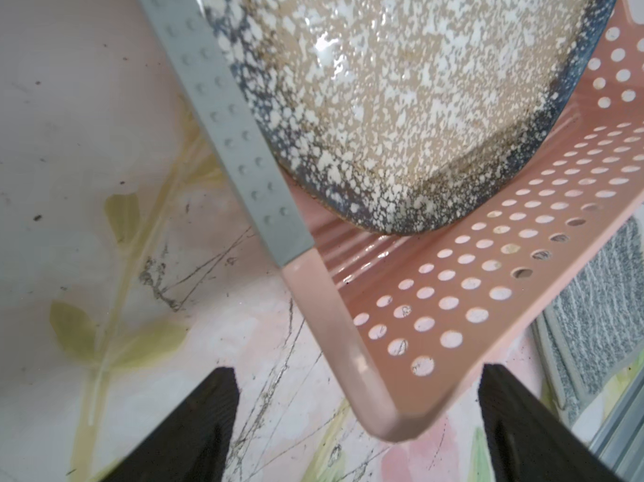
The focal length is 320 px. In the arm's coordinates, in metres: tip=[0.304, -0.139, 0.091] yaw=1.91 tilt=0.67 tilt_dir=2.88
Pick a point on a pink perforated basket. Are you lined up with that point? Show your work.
Pink perforated basket: at (412, 305)
Spot straight below the gripper: (359, 384)
Gap right in the image ~ 0.044 m
Gap up in the image ~ 0.010 m
Image right, in the arm's axes = (cos(yaw), sin(yaw)) = (cos(1.91), sin(1.91)) = (-0.333, 0.943)
Image up, in the arm's axes = (-sin(yaw), cos(yaw)) = (-0.943, -0.333)
Move = gap right * image right + gap up * image up = 0.044 * (-0.333, 0.943) + 0.010 * (-0.943, -0.333) = (-0.024, 0.038) m
Target = tip + move = (0.304, -0.139) + (-0.024, 0.038) = (0.280, -0.101) m
Length of the move = sqrt((-0.024)**2 + 0.038**2) = 0.045 m
Lined up (within 0.02 m)? 0.045 >= 0.02, so no
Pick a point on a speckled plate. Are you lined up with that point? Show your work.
Speckled plate: at (406, 47)
Spot straight below the gripper: (359, 384)
Gap right in the image ~ 0.036 m
Gap up in the image ~ 0.120 m
Image right, in the arm's axes = (cos(yaw), sin(yaw)) = (cos(1.91), sin(1.91)) = (-0.333, 0.943)
Image up, in the arm's axes = (-sin(yaw), cos(yaw)) = (-0.943, -0.333)
Move = gap right * image right + gap up * image up = 0.036 * (-0.333, 0.943) + 0.120 * (-0.943, -0.333) = (-0.125, -0.006) m
Target = tip + move = (0.304, -0.139) + (-0.125, -0.006) = (0.179, -0.145) m
Length of the move = sqrt((-0.125)**2 + (-0.006)**2) = 0.125 m
Lined up (within 0.02 m)? 0.125 >= 0.02, so no
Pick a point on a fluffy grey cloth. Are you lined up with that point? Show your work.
Fluffy grey cloth: at (594, 330)
Spot straight below the gripper: (359, 384)
Gap right in the image ~ 0.243 m
Gap up in the image ~ -0.035 m, ignoring height (the point only appears above the landing spot because of the viewpoint)
Image right, in the arm's axes = (cos(yaw), sin(yaw)) = (cos(1.91), sin(1.91)) = (-0.333, 0.943)
Image up, in the arm's axes = (-sin(yaw), cos(yaw)) = (-0.943, -0.333)
Move = gap right * image right + gap up * image up = 0.243 * (-0.333, 0.943) + (-0.035) * (-0.943, -0.333) = (-0.048, 0.241) m
Target = tip + move = (0.304, -0.139) + (-0.048, 0.241) = (0.256, 0.102) m
Length of the move = sqrt((-0.048)**2 + 0.241**2) = 0.246 m
Lined up (within 0.02 m)? 0.246 >= 0.02, so no
